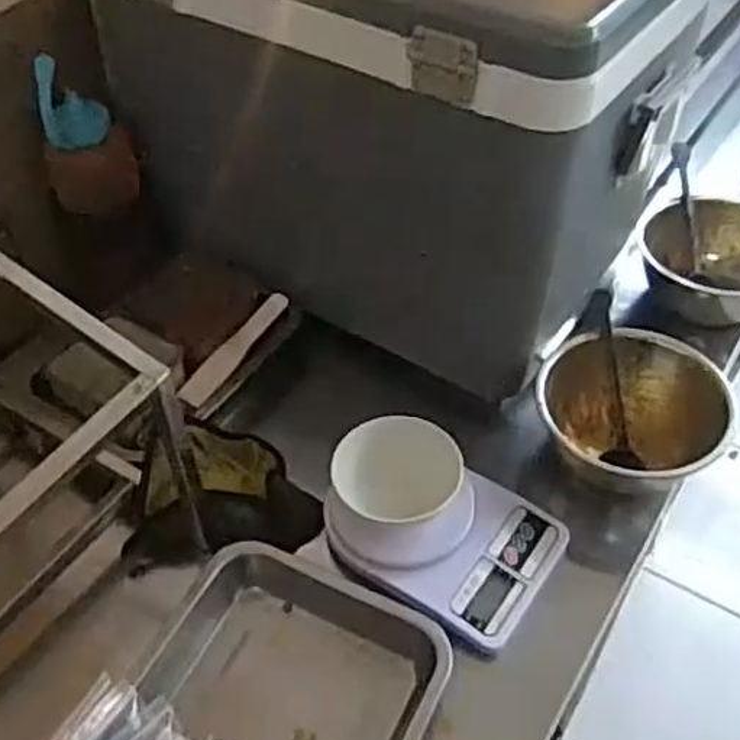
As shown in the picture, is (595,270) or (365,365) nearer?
(595,270)

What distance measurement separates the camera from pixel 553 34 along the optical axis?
0.589 meters

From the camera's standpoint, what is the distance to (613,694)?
143.6cm

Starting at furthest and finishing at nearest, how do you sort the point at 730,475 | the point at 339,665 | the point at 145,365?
the point at 730,475, the point at 339,665, the point at 145,365

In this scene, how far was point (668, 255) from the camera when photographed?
95.5 cm

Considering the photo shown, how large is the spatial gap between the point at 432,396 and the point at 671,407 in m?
0.238

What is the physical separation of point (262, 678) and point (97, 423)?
25.0 centimetres

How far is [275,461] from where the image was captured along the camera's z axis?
2.619 ft

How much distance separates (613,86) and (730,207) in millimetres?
399

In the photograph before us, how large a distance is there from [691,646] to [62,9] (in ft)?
4.401

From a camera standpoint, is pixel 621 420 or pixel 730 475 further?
pixel 730 475

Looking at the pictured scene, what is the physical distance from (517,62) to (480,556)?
38.5cm

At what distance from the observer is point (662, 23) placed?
2.182 feet

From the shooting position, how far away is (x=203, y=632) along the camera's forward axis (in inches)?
26.51

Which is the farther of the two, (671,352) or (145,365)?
(671,352)

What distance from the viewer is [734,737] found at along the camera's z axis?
1397mm

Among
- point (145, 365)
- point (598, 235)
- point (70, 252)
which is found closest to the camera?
point (145, 365)

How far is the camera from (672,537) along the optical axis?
1899mm

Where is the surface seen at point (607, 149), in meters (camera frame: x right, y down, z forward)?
(0.189, -0.175, 0.686)

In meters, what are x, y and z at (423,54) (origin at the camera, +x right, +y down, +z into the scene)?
(0.038, -0.223, 0.611)

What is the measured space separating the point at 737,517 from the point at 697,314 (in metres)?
1.120

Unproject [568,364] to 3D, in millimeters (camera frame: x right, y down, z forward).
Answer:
(191, -5, 823)

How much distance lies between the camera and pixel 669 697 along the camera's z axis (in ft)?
4.663
